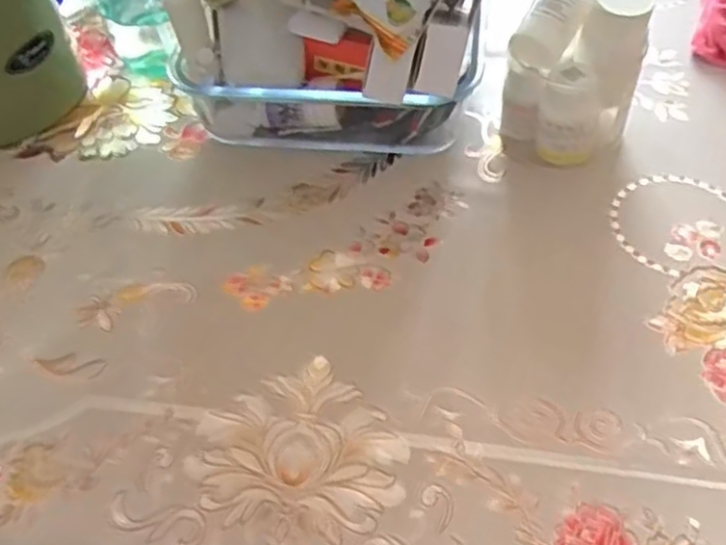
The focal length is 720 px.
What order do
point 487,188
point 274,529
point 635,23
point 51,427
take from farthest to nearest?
1. point 487,188
2. point 635,23
3. point 51,427
4. point 274,529

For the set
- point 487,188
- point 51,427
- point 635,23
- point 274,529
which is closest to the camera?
point 274,529

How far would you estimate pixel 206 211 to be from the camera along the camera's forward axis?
49.6 centimetres

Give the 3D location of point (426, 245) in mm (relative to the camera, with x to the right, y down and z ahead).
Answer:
(40, -18, 463)

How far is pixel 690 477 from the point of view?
0.367 meters

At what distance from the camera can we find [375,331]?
427 mm

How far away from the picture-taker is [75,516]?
1.212ft

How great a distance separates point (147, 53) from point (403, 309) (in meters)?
0.314

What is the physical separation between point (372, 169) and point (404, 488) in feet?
0.749

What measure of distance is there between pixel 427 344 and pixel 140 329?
0.174 metres

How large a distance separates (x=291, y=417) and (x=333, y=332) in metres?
0.057

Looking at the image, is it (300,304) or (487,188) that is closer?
(300,304)

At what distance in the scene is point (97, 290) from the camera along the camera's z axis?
453 millimetres

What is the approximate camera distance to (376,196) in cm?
49.0

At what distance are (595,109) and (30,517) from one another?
404mm

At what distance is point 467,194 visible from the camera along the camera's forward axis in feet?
1.599

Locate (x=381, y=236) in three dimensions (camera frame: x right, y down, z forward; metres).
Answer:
(0.012, -0.024, 0.467)

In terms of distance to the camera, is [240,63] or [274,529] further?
[240,63]

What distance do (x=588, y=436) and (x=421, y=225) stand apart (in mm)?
167

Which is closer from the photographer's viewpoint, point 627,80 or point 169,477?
point 169,477

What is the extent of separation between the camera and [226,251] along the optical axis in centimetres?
47.1

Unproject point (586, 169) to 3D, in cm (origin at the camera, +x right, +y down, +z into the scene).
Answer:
(15.4, -7.1, 49.5)

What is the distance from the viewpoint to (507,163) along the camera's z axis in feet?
1.658
